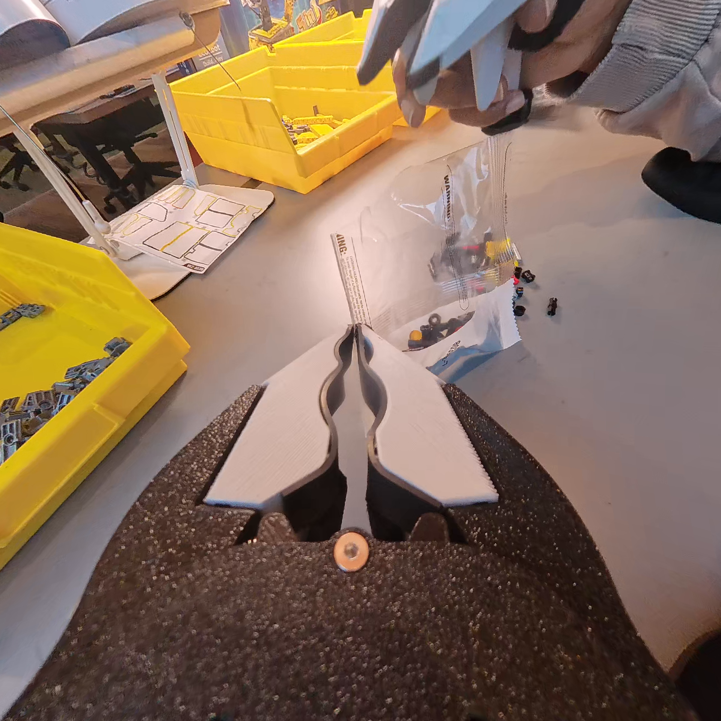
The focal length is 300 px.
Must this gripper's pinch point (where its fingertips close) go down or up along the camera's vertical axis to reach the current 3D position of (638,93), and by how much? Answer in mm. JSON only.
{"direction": "up", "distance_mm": 175}

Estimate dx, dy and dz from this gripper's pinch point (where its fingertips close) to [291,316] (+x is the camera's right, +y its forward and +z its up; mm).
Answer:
(-61, 115, 25)

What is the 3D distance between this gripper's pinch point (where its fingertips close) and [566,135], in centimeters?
43.4

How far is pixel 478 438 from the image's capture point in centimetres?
7.9

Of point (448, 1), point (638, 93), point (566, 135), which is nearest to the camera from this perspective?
point (448, 1)

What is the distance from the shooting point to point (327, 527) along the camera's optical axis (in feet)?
0.539

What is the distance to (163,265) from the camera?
0.341 meters

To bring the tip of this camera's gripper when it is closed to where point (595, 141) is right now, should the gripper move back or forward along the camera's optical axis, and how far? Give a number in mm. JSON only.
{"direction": "forward", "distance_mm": 207}

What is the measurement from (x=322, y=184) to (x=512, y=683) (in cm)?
46.8

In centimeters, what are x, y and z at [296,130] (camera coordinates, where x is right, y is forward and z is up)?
(-11.0, 51.8, 39.5)

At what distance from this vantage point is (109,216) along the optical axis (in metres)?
2.063

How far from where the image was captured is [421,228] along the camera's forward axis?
0.146 meters

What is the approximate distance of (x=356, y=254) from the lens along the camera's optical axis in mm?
134

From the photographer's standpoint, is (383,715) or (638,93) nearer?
(383,715)

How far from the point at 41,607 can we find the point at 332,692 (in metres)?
0.229

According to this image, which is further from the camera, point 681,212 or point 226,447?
point 681,212

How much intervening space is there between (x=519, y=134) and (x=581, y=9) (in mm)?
268

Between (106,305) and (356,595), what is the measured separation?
274 mm

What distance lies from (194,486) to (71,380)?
0.253 meters

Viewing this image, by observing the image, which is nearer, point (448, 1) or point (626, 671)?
point (626, 671)

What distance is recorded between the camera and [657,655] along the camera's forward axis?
11.9 centimetres

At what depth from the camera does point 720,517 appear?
140 millimetres

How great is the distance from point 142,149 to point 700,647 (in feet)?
11.543

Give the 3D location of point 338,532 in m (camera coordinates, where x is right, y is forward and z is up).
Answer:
(-0.012, 0.162, -0.092)

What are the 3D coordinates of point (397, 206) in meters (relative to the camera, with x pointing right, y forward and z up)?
(0.017, 0.138, 0.070)

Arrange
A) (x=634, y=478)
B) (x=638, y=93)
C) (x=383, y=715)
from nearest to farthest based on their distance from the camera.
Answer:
(x=383, y=715)
(x=634, y=478)
(x=638, y=93)

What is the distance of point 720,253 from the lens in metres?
0.232
